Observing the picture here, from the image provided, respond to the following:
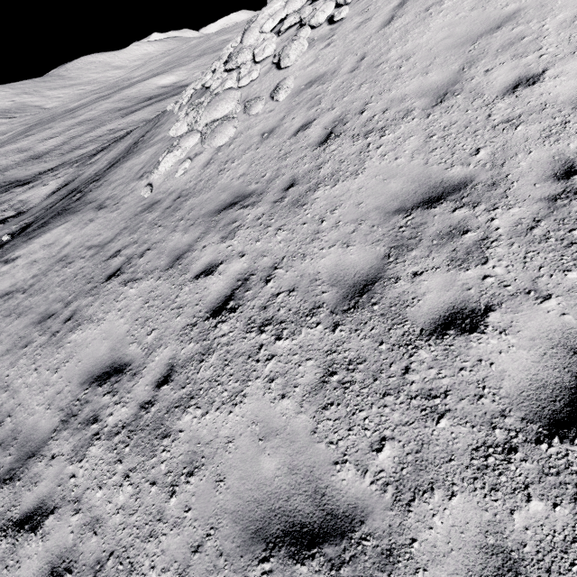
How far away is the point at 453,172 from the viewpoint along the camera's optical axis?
4.16 metres

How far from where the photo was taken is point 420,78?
18.5ft

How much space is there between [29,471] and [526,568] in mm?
6174

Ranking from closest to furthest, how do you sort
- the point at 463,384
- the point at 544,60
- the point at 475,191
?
the point at 463,384 → the point at 475,191 → the point at 544,60

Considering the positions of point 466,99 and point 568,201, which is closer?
point 568,201

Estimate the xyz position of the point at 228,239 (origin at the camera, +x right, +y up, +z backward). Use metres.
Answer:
(-1.18, 0.97, -5.68)

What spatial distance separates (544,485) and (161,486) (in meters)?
3.68

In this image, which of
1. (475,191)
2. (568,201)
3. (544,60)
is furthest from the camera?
(544,60)

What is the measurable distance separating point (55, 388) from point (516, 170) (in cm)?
822

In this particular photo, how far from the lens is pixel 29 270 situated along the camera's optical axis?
10.3 metres

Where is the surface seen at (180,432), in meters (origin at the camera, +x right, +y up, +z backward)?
(-1.37, -1.83, -3.68)

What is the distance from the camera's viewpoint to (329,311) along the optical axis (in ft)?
12.3

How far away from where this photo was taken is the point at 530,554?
6.37 ft

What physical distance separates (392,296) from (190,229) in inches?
196

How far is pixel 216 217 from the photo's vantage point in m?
6.45

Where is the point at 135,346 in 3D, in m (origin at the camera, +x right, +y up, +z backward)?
(-2.68, -1.02, -5.05)

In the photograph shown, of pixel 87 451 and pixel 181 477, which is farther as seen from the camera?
pixel 87 451

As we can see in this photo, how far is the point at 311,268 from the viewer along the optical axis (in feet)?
14.1

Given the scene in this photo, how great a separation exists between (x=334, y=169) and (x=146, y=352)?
4704 mm

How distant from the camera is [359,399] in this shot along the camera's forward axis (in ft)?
9.77

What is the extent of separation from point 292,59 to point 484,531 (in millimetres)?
11209

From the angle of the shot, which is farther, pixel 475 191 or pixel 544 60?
pixel 544 60

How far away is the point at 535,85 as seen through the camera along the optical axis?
4.30 metres
